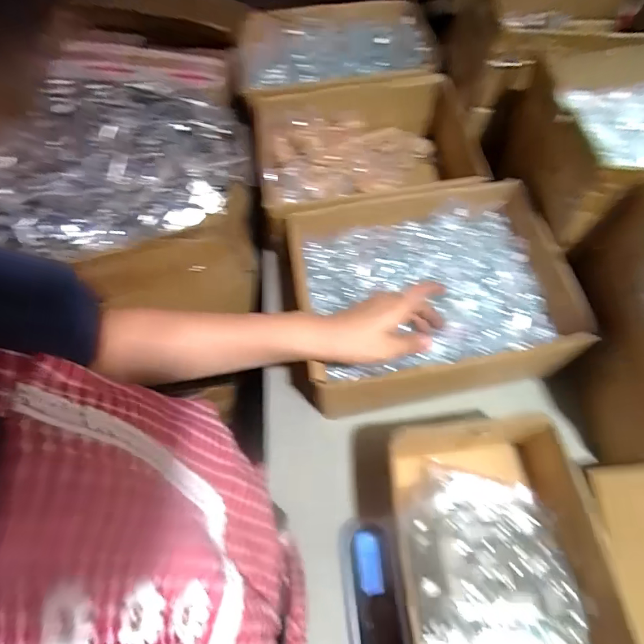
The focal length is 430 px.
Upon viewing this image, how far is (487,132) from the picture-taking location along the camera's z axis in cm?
63.7

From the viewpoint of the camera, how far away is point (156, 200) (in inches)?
25.99

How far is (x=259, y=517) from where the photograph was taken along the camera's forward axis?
1.109ft

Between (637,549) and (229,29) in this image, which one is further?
(229,29)

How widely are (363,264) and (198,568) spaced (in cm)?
39.6

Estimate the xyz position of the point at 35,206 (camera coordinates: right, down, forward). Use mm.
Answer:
(-414, -172, 662)

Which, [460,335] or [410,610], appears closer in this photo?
[410,610]

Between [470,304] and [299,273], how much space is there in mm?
217

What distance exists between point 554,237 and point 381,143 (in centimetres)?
34.0

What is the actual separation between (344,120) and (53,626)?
698 millimetres

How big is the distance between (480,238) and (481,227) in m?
0.019

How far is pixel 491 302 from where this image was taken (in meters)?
0.522

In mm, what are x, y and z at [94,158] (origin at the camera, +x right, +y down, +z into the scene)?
(-332, -244, 660)

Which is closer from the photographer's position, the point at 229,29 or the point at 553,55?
the point at 553,55

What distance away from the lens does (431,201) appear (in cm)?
55.8

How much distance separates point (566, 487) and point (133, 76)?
1044 mm

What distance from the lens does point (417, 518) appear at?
16.16 inches

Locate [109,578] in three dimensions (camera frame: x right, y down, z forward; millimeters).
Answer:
(-93, 114, 205)

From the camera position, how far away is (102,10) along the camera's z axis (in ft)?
3.227

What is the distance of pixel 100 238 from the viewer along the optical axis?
662mm

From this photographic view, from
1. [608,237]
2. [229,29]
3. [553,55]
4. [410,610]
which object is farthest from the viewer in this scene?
[229,29]

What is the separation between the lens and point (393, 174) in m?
0.695

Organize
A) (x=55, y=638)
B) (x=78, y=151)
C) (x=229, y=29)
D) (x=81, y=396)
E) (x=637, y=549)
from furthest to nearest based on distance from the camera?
(x=229, y=29)
(x=78, y=151)
(x=637, y=549)
(x=81, y=396)
(x=55, y=638)
